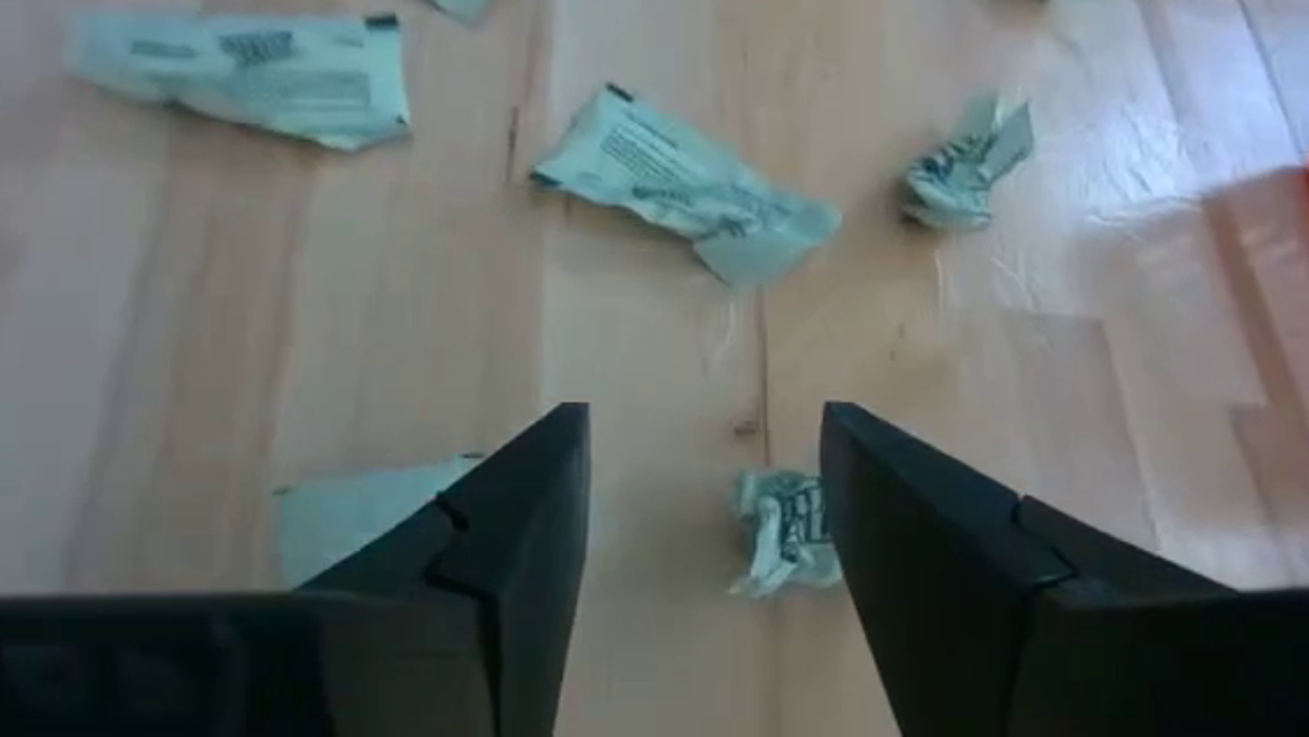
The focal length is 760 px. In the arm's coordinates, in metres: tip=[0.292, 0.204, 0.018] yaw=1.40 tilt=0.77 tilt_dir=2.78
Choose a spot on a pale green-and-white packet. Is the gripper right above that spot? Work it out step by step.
Pale green-and-white packet: pixel (296, 75)
Spot straight below the gripper: (676, 485)
Offset right in the image: about -0.077 m
Offset up in the image: about 0.075 m
Image right, in the arm's axes = (cos(yaw), sin(yaw)) = (cos(1.40), sin(1.40)) = (0.170, 0.985)
Image up, in the arm's axes = (-sin(yaw), cos(yaw)) = (-0.985, 0.170)
Move = offset right * image right + offset up * image up = -0.077 * (0.170, 0.985) + 0.075 * (-0.985, 0.170) = (-0.087, -0.063) m
Goal = tip + move = (0.292, 0.204) + (-0.087, -0.063) = (0.205, 0.141) m
Length of the move = sqrt((-0.087)^2 + (-0.063)^2) = 0.107 m
Lined up (within 0.02 m)? 0.107 >= 0.02, so no
